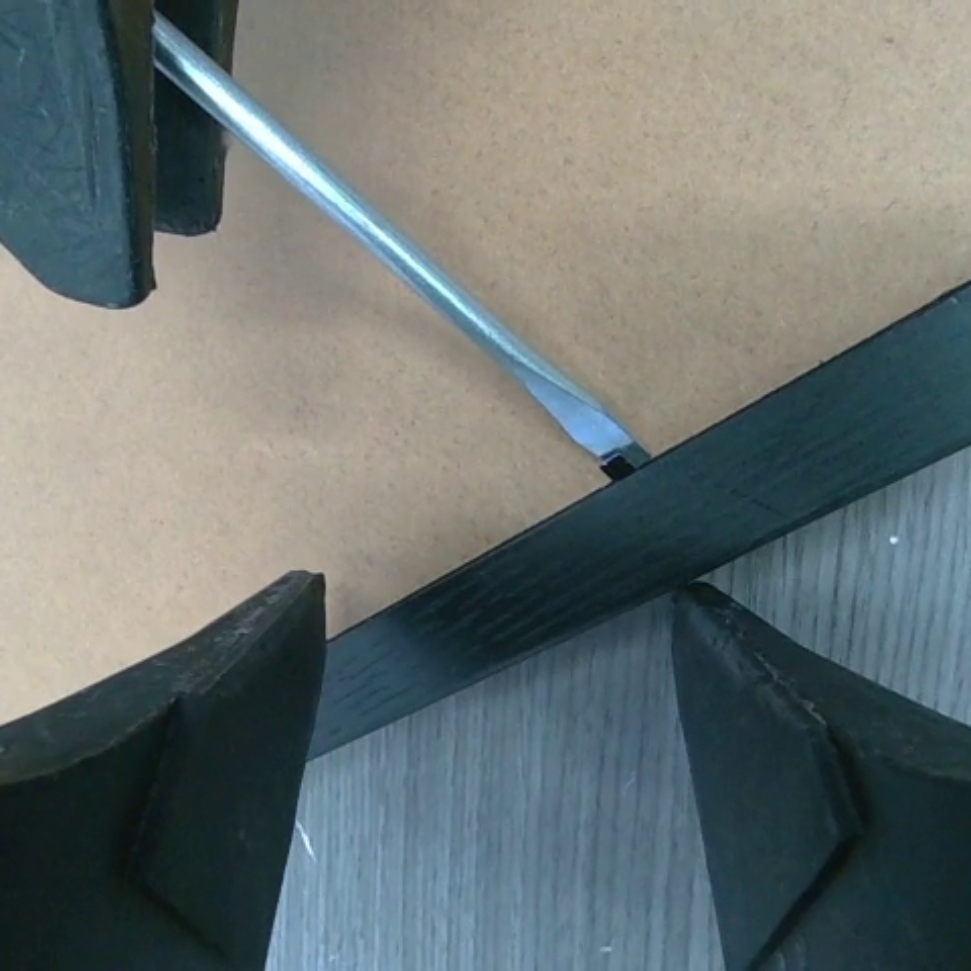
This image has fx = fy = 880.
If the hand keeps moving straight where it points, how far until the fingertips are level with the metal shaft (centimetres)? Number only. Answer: 2.6
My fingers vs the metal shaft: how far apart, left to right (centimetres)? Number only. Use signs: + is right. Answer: -3.7
